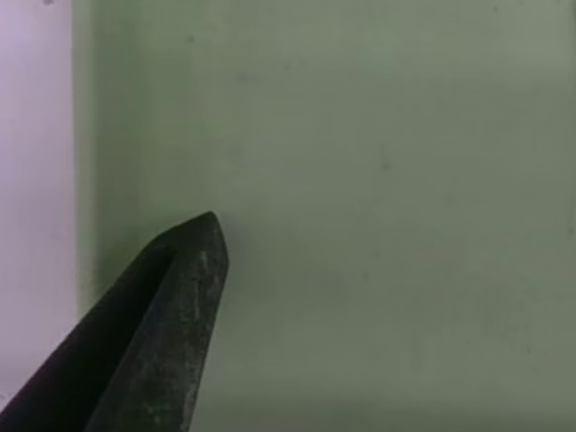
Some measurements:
What's the depth to point (418, 290)? No need to be exact. Tell me briefly.
Answer: The camera depth at point (418, 290) is 0.13 m.
What's the depth to point (36, 360)? No need to be exact. Tell me briefly.
Answer: The camera depth at point (36, 360) is 0.15 m.
What's the depth to point (463, 297)? No need to be exact. Tell me briefly.
Answer: The camera depth at point (463, 297) is 0.13 m.
